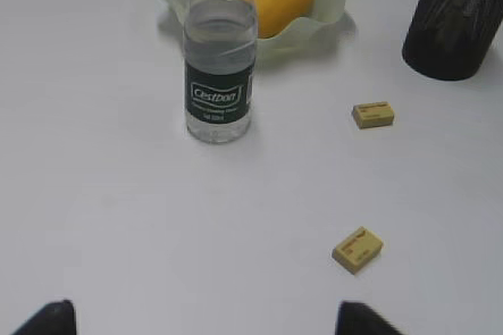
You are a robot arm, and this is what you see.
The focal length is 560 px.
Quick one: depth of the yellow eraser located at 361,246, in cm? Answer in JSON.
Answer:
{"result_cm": 39.5}
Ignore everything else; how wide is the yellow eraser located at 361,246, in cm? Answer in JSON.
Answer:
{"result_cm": 2.1}
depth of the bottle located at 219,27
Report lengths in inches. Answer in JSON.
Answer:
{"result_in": 16.0}
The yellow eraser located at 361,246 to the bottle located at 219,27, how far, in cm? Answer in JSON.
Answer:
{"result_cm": 18.7}
